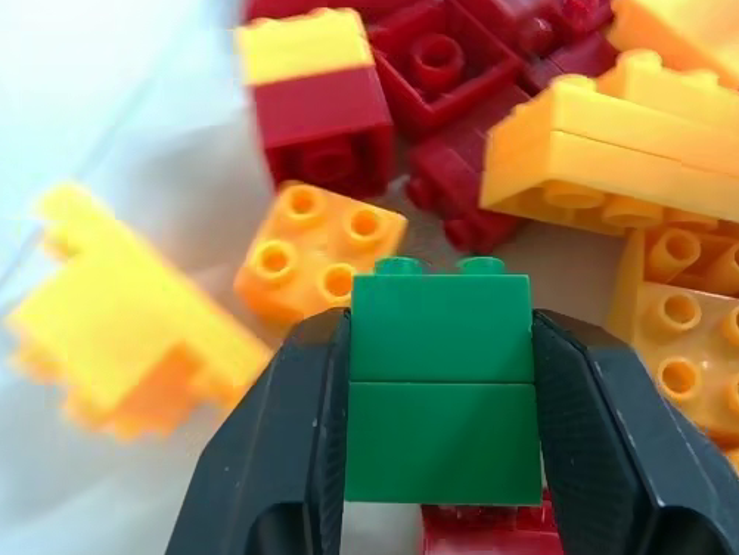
please estimate depth for pixel x=635, y=213
Report lengths in mm. A rough figure will do.
Answer: 113 millimeters
the depth at pixel x=593, y=108? Report lengths in mm. A rough figure will do.
Answer: 111 millimeters
Pixel x=388, y=220 nearer to the lens than pixel x=285, y=393? Return a boolean.
Answer: false
Which of the two, pixel x=434, y=251 or pixel x=235, y=484, is further from the camera?
Answer: pixel x=434, y=251
Judge whether pixel x=545, y=347 lies more than 50 millimeters away from the camera. Return a boolean.
Answer: true
What's the spatial distance between pixel x=635, y=213 and pixel x=545, y=347? Report lengths in mm. A rough figure will do.
Answer: 46 millimeters
